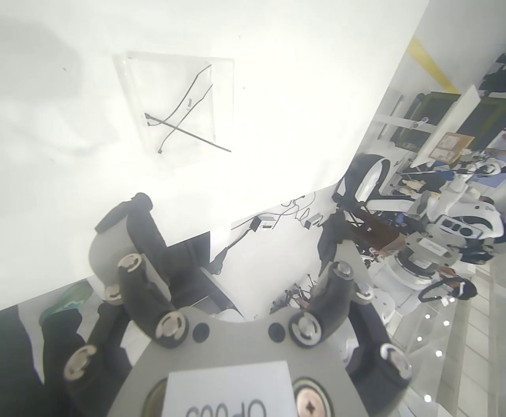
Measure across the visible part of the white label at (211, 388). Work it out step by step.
Physical span ≈ 3.3 cm
Opposite edges: (166, 388), (292, 388)
Span in pixels = 292 − 166 = 126 px
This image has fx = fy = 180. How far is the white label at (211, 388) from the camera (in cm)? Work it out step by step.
Distance from the camera = focal length × physical span / span in pixels = 180 × 3.3 / 126 = 4.7 cm
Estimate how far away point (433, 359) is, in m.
3.966
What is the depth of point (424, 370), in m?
3.922
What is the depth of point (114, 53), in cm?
14.8
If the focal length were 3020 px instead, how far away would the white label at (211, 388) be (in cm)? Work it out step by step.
Distance from the camera = focal length × physical span / span in pixels = 3020 × 3.3 / 126 = 79.1 cm
